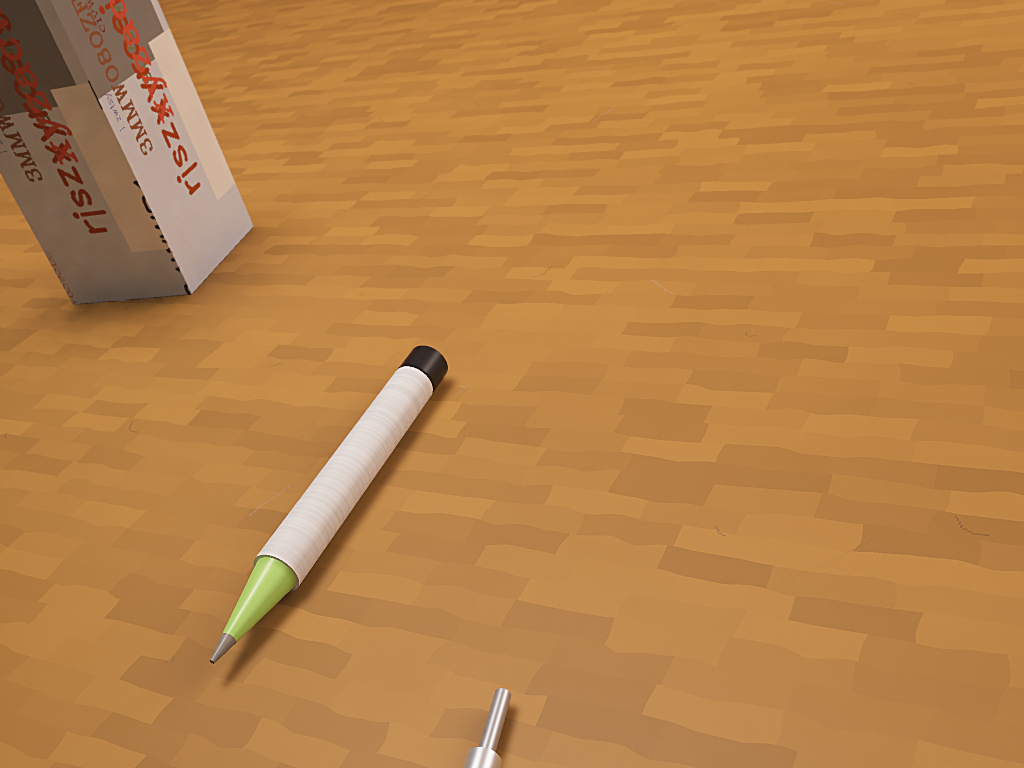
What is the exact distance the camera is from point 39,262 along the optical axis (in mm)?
573

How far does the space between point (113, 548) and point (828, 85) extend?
370 millimetres

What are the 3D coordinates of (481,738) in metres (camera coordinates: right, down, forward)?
(-0.007, 0.079, 0.242)

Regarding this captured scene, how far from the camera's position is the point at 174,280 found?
0.487 m

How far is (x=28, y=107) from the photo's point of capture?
45.0 centimetres

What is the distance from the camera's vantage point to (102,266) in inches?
19.42

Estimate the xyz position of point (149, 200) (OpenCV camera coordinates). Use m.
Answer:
(-0.156, -0.079, 0.465)

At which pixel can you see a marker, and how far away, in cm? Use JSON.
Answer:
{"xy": [334, 492], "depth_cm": 31.9}

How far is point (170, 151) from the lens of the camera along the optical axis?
1.573 feet

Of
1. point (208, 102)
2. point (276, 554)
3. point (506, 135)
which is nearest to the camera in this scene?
point (276, 554)

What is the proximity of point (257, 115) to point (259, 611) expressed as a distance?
1.547 feet

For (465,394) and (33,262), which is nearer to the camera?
(465,394)

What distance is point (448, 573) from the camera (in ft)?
0.974

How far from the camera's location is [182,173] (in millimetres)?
487

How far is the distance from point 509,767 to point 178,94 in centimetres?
35.9

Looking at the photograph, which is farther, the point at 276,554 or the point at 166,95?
the point at 166,95

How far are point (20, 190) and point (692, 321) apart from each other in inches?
12.07

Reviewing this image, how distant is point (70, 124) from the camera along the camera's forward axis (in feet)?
1.475
